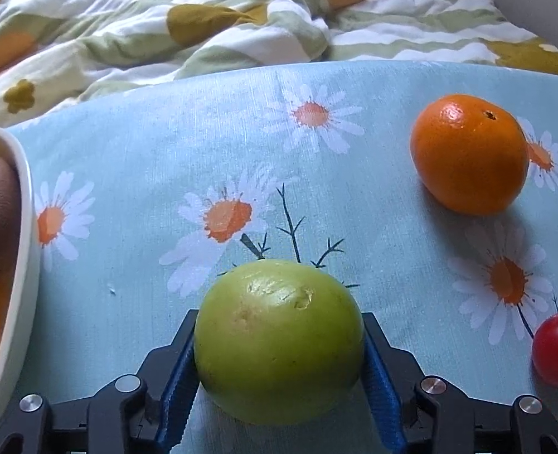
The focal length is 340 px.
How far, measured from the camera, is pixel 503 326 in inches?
4.80

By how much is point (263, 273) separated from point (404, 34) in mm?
621

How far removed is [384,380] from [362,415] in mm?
41

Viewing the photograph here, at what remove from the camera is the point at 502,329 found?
0.399 feet

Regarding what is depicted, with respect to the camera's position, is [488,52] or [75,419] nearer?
[75,419]

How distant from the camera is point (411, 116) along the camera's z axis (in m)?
0.18

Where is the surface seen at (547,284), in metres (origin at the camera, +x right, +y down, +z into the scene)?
(0.132, 0.028, 0.129)

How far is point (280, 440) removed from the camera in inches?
4.19

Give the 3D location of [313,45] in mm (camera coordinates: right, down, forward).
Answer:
(50, -268, 456)

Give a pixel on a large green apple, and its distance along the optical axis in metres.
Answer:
(279, 338), 0.081 metres

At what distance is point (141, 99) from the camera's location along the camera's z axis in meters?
0.19

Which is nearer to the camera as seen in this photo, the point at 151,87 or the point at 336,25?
the point at 151,87

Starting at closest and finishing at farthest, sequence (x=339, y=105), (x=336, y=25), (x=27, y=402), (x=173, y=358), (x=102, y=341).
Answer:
(x=27, y=402) < (x=173, y=358) < (x=102, y=341) < (x=339, y=105) < (x=336, y=25)

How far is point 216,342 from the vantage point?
0.274ft

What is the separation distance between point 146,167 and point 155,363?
0.11m

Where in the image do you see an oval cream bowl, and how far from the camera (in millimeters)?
(23, 281), 99 millimeters

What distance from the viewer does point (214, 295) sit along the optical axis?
0.09 meters

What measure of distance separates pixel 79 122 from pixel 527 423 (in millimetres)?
252

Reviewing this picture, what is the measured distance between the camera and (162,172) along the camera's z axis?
0.534 ft
